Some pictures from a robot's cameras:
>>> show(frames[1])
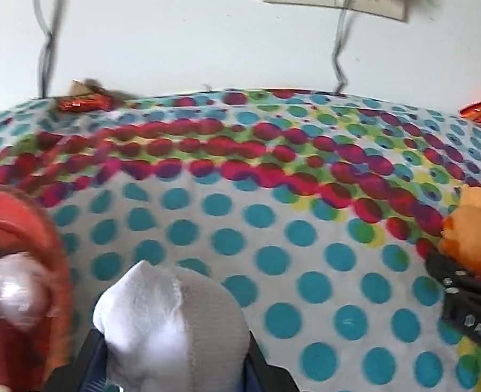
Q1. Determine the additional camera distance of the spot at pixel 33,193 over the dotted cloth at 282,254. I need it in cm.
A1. 4.6cm

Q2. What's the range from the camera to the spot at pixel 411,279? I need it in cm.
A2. 21.5cm

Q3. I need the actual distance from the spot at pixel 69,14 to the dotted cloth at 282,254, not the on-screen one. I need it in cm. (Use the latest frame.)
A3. 35.4cm

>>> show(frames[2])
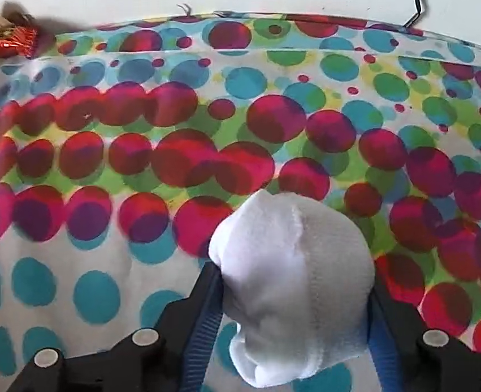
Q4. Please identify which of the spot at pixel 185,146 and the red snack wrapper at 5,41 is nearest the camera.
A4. the spot at pixel 185,146

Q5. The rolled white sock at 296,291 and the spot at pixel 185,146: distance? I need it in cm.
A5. 10.6cm

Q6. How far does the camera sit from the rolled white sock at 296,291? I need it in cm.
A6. 9.4cm

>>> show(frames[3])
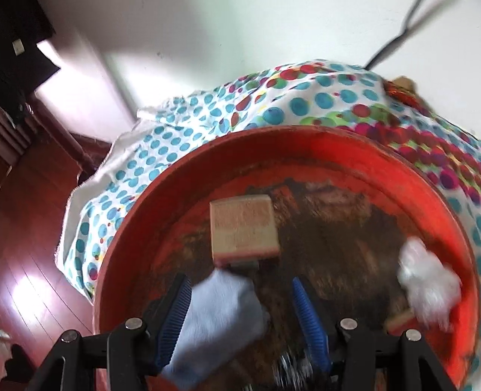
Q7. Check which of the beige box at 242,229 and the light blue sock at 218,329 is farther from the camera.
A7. the beige box

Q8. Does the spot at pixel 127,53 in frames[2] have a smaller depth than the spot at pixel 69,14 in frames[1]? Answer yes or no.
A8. yes

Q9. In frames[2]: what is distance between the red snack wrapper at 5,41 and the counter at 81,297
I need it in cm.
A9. 20.6cm

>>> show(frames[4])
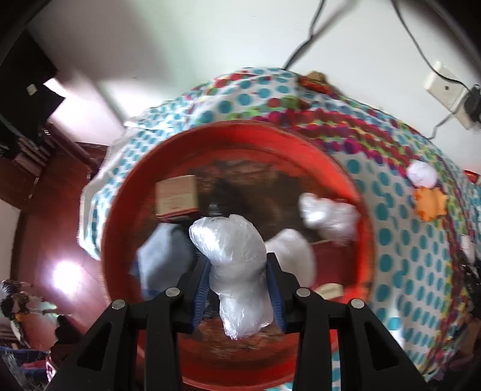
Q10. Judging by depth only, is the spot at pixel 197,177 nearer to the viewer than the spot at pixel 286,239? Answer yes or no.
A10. no

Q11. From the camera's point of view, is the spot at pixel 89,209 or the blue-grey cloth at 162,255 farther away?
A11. the spot at pixel 89,209

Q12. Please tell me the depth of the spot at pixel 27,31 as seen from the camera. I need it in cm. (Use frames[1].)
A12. 31.3cm

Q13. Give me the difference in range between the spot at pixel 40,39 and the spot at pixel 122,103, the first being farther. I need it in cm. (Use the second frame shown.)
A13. 3.3cm

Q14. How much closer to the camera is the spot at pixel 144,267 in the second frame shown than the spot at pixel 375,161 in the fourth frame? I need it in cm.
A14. 8.3cm

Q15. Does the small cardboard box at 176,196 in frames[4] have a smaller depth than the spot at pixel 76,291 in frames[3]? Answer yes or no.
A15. yes

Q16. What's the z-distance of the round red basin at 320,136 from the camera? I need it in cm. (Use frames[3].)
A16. 20.7cm

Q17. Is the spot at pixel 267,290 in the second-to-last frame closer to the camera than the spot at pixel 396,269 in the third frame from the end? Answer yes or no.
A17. no

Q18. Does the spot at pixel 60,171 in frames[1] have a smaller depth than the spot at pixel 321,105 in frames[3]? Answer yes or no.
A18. no

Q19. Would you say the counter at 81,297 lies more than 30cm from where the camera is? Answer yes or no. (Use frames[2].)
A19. no

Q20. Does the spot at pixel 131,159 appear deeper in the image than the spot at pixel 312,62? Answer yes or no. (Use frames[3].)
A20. yes

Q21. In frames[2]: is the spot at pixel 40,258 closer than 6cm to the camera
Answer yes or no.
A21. no

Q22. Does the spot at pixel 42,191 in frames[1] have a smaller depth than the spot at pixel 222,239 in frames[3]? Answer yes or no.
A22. no

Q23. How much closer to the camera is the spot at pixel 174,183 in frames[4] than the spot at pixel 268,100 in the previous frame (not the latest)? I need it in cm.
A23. 8.0cm

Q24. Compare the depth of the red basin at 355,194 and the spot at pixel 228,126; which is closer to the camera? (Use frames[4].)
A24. the red basin at 355,194

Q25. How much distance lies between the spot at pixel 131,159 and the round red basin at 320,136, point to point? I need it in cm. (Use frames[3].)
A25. 41.9cm

